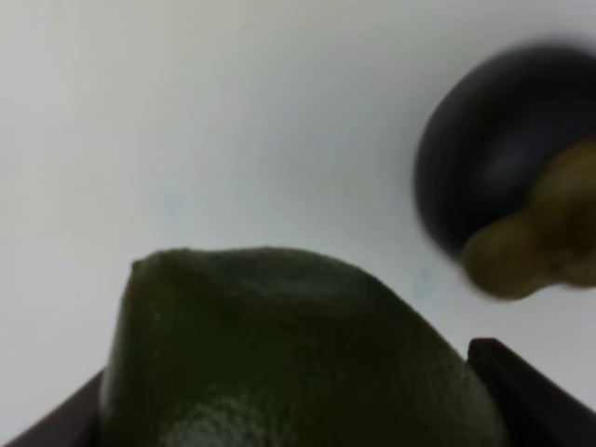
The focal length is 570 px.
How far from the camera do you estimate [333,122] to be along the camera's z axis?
0.192m

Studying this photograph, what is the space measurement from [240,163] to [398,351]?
0.129 metres

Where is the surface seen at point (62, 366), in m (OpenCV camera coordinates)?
(-0.090, 0.054, 0.218)

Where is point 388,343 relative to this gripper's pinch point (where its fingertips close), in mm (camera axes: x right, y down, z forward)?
(10, -14, -43)

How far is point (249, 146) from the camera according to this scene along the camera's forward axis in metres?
0.193

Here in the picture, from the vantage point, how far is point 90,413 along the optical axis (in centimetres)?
8.8

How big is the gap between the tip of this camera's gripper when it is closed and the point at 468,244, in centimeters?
6.4

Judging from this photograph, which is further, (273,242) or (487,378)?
(273,242)

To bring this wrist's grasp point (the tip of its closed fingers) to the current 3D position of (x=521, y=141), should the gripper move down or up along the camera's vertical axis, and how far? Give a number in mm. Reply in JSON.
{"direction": "up", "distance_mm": 51}

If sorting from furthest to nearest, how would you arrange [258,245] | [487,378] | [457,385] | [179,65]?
[258,245] → [179,65] → [487,378] → [457,385]

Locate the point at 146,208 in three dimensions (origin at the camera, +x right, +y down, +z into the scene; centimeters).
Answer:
(-5.4, -0.6, 19.8)

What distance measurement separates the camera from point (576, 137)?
0.479ft

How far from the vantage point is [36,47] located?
6.95 inches

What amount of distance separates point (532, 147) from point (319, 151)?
2.85 inches

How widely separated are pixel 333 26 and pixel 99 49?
0.241ft

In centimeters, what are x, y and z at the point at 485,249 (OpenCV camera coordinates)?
(5.0, 0.7, 15.3)

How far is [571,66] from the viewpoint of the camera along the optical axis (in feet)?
0.504

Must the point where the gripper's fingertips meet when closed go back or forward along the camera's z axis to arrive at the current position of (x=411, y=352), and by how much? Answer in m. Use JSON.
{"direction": "back", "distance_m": 0.042}

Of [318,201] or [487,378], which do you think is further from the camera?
[318,201]

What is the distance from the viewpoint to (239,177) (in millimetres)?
197

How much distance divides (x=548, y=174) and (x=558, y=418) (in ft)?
0.246

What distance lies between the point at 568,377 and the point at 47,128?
0.221m

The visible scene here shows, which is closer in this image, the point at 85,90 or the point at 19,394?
the point at 85,90

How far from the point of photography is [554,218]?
14.4cm

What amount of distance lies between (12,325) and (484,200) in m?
0.172

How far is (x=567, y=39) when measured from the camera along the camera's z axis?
187 millimetres

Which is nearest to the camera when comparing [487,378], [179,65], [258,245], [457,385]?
[457,385]
